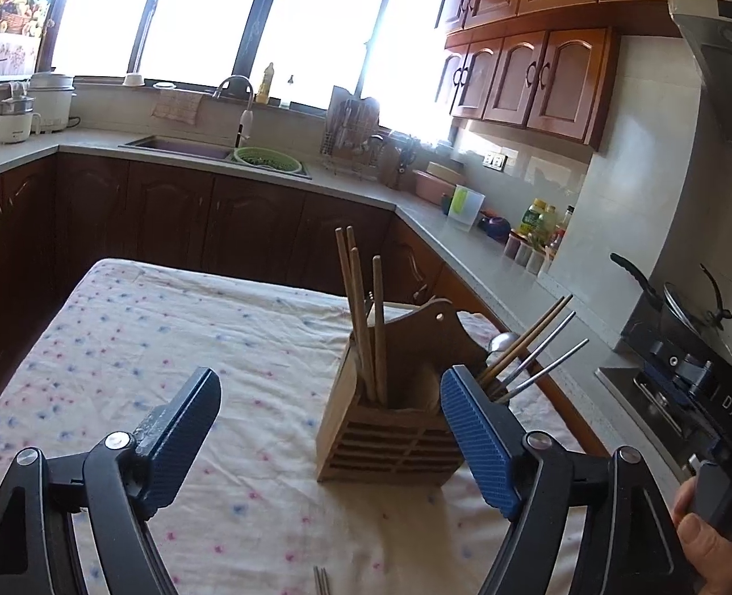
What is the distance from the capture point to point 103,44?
1.16 m

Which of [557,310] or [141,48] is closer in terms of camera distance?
[557,310]

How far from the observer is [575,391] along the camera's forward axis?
0.51 metres

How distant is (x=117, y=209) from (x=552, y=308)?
141.4 cm

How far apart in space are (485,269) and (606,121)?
1.992 feet

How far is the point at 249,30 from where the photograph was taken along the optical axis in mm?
1407

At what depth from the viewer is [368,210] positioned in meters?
1.35

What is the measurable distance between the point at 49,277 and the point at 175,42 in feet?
4.62

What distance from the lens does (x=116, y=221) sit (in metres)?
1.10

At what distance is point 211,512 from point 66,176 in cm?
141.0

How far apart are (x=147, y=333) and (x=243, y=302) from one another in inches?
6.62

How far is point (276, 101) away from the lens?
1.58m

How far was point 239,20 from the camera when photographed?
1377 millimetres

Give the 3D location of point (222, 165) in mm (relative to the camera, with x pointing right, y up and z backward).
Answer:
(-509, 477, -1125)

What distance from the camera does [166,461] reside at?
69 millimetres

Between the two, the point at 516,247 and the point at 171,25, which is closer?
the point at 516,247

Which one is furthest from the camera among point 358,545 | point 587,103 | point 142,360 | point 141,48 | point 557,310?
point 141,48

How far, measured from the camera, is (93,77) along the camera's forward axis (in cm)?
121.5

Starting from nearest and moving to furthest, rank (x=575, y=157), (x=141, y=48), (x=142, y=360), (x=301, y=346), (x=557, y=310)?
(x=557, y=310) → (x=142, y=360) → (x=301, y=346) → (x=575, y=157) → (x=141, y=48)

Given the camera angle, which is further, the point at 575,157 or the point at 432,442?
the point at 575,157

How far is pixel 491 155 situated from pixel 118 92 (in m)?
2.00

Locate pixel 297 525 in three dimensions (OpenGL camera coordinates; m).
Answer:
(-0.053, -0.199, -0.253)

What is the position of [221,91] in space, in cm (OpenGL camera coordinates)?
(-70.5, 103.8, -143.6)
